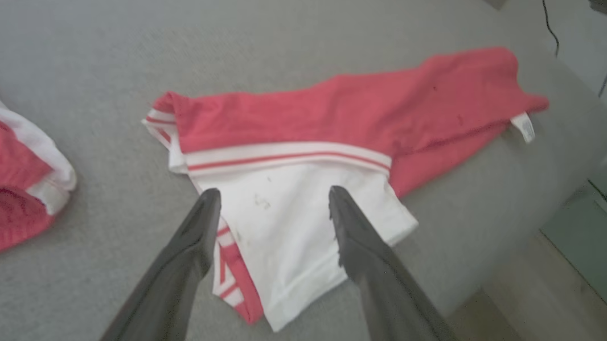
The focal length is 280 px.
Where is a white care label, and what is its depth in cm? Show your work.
Location: (520, 121)
Edge pixels: (517, 115), (534, 138)
Size in the image = sqrt((534 - 517)^2 + (138 - 115)^2) = 29 px
Physical size: about 3.2 cm
Depth = focal length * physical size / size in the image = 280 * 3.2 / 29 = 30.9 cm
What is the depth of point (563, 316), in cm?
65.2
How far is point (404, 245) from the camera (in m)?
0.23
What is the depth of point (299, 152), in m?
0.21
